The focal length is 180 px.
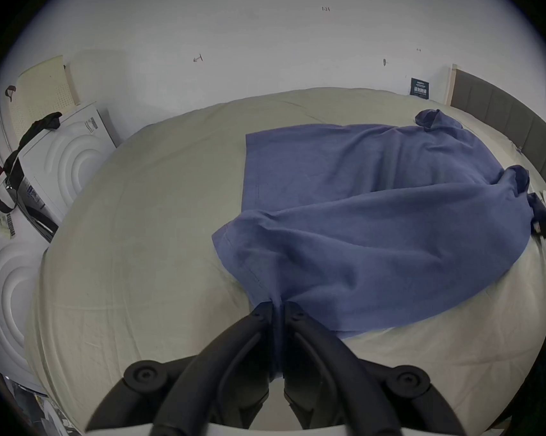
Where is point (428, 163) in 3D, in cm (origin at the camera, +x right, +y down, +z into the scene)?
(25.7, -9.7, 22.1)

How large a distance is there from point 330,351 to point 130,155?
70.3 centimetres

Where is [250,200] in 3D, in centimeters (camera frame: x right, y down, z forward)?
(-2.7, -2.1, 21.6)

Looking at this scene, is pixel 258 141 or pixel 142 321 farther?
pixel 258 141

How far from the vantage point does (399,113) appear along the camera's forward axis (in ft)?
1.351

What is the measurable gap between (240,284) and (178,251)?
0.290 feet

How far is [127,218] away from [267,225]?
249 mm

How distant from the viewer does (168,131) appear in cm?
53.2

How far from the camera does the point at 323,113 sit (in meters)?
0.404

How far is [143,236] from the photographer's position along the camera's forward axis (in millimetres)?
209

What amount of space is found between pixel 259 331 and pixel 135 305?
0.166 metres

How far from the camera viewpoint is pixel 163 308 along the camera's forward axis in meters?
0.142

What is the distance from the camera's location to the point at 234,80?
0.722 m

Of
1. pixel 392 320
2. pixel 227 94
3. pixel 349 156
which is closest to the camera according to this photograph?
pixel 392 320

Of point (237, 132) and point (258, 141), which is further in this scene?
point (237, 132)

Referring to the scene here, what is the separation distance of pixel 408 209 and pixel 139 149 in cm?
71.5

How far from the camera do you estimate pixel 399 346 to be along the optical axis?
0.311ft

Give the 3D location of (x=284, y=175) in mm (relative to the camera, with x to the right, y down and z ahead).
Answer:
(14, -57, 237)

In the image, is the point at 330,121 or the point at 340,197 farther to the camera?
the point at 330,121

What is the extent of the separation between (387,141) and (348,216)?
21.0 cm

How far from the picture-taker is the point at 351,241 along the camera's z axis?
15.8 cm

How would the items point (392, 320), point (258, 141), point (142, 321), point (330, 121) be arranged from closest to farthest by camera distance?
1. point (392, 320)
2. point (142, 321)
3. point (258, 141)
4. point (330, 121)

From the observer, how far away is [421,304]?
10.8 centimetres
